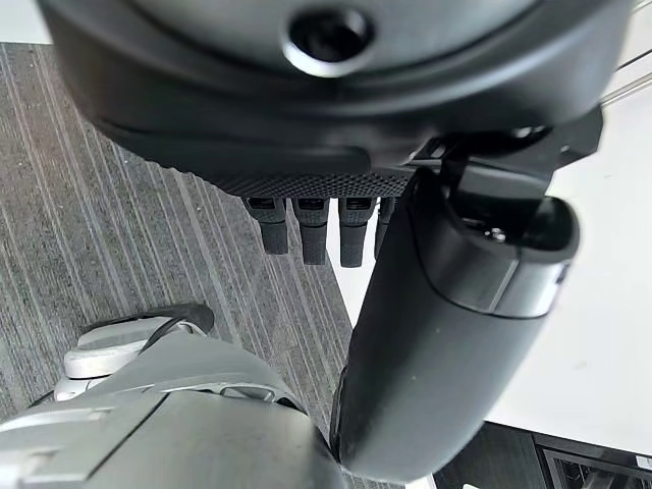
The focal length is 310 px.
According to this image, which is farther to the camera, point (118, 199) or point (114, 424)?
point (118, 199)

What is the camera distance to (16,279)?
43.4 cm

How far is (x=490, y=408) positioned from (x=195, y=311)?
1.803 feet

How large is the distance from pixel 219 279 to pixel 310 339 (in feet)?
0.74

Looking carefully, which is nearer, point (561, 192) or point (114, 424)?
point (114, 424)

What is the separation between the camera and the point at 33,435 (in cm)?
8.0

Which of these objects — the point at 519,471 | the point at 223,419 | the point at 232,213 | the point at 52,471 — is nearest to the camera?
the point at 52,471

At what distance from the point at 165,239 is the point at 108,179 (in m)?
0.13

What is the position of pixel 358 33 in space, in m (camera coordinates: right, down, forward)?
(0.002, -0.029, 0.040)

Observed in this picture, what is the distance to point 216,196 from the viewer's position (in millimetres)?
601

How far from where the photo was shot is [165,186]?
0.55 meters

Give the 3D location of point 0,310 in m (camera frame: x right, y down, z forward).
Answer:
(-0.470, 0.074, 0.420)

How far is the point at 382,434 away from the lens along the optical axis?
72 mm

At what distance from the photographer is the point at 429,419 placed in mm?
66

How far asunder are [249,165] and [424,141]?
35 millimetres

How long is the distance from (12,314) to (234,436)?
55.0cm

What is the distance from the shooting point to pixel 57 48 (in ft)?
0.15

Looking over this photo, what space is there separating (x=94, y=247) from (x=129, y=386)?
498 millimetres

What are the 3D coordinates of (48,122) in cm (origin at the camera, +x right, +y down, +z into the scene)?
(-45.4, -20.9, 47.5)

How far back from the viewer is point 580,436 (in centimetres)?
37.4

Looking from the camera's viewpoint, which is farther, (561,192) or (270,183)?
(561,192)

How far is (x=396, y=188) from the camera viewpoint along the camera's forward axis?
9.6cm

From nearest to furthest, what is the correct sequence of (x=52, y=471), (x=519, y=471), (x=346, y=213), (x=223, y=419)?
1. (x=52, y=471)
2. (x=223, y=419)
3. (x=346, y=213)
4. (x=519, y=471)
